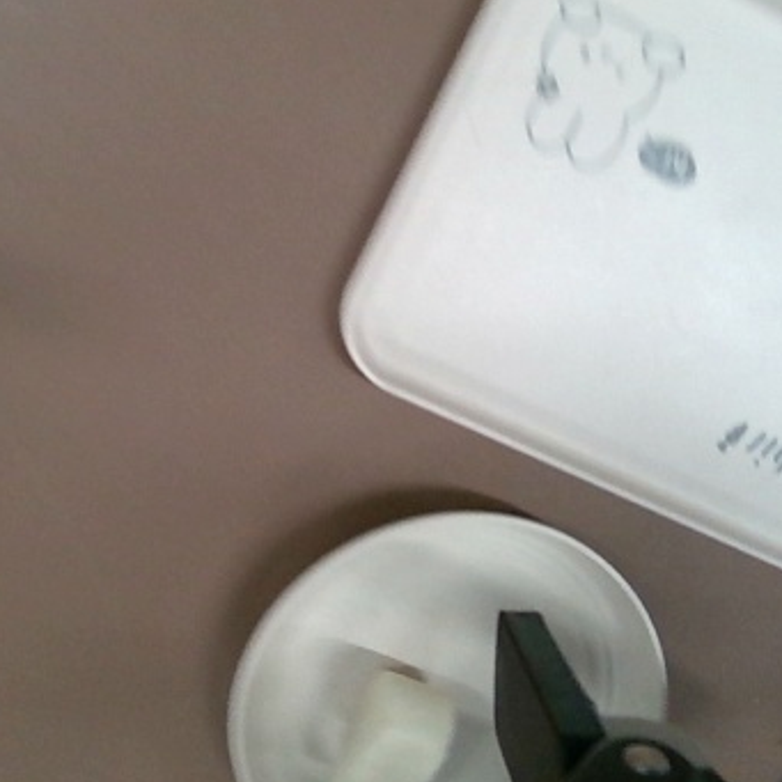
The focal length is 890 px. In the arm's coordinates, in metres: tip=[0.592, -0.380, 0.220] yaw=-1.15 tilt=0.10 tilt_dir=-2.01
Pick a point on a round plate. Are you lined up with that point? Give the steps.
Round plate: at (411, 597)
Where the gripper would land: (232, 387)
Offset right in the picture ≈ 0.079 m
Offset up in the picture ≈ -0.099 m
Picture right, in the arm's axes = (cos(yaw), sin(yaw)) = (cos(-1.15), sin(-1.15)) = (0.408, -0.913)
Picture up, in the arm's axes = (-sin(yaw), cos(yaw)) = (0.913, 0.408)
Move = offset right × picture right + offset up × picture up = 0.079 × (0.408, -0.913) + (-0.099) × (0.913, 0.408) = (-0.058, -0.113) m
Target = tip + move = (0.592, -0.380) + (-0.058, -0.113) = (0.534, -0.493) m
Length of the move = √((-0.058)² + (-0.113)²) = 0.127 m
Lined up (within 0.02 m)? 0.127 ≥ 0.02, so no
